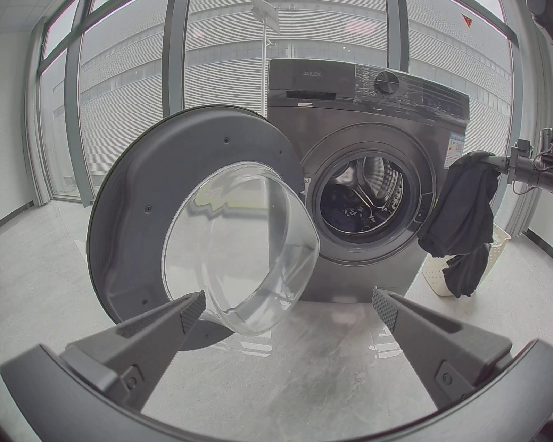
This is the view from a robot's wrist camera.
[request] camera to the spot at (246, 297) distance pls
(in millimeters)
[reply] 391 mm.
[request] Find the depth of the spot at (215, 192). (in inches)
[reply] 9.3 in.
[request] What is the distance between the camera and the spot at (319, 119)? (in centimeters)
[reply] 38.9 cm.
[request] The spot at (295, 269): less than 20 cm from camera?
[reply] No.
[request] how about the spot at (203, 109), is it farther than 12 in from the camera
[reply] No.
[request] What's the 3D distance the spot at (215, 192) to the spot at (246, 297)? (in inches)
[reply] 10.3 in.
